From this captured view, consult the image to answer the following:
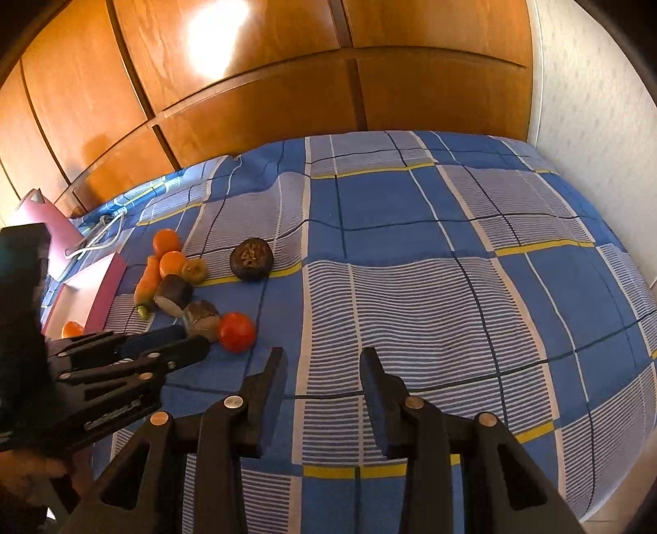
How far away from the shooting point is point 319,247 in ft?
0.697

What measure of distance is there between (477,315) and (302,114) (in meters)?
0.423

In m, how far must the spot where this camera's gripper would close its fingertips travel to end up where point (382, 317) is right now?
0.055

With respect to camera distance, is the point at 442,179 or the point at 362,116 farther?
the point at 362,116

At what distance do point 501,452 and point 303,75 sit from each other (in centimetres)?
49.5

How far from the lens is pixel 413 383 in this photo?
138mm

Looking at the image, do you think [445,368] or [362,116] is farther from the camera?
[362,116]

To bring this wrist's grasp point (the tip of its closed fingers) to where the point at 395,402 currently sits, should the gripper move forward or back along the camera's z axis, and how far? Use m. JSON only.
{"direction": "back", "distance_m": 0.050}

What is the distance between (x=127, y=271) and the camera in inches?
11.40

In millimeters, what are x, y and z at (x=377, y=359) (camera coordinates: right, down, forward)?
(24, 33, 109)

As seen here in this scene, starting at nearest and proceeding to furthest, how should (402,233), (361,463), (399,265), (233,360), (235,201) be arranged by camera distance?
(361,463), (233,360), (399,265), (402,233), (235,201)

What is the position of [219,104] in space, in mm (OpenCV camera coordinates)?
(-190, -333, 345)

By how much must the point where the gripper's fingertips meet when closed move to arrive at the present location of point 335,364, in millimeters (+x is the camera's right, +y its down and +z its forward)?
(7, 13, 26)

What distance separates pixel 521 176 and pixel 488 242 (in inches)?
7.00

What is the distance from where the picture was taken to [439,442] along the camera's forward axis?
0.057 meters

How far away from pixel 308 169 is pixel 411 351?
280mm

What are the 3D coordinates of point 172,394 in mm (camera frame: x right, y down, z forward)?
(-120, 85, 162)

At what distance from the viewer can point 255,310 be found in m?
0.201

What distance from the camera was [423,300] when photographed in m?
0.175

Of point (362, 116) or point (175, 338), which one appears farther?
point (362, 116)

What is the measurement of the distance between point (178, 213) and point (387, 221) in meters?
0.316

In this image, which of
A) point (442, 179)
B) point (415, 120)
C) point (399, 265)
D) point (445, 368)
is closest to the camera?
point (445, 368)

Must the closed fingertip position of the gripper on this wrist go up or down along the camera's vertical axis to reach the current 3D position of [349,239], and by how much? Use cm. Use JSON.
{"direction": "up", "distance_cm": 8.0}

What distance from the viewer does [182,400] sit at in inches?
6.21

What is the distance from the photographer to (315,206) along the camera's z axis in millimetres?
251

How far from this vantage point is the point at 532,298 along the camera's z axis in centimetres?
15.2

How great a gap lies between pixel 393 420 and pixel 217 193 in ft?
1.230
